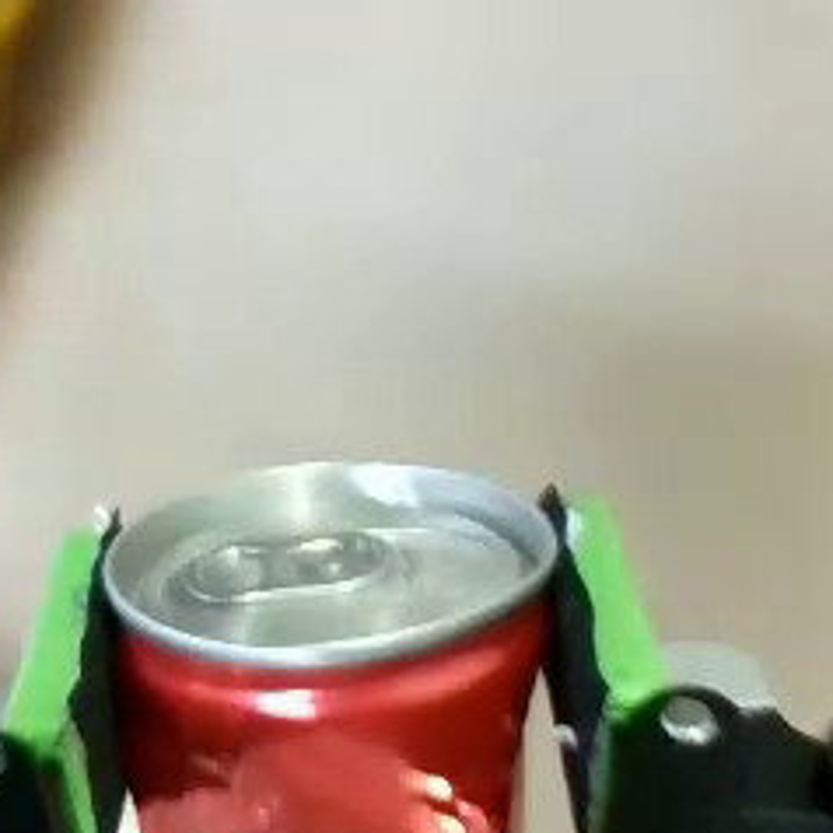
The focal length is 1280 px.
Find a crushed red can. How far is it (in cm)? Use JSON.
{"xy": [292, 722], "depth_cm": 12.4}
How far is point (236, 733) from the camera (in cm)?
12.6
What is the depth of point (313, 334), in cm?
30.9
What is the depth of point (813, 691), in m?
0.271
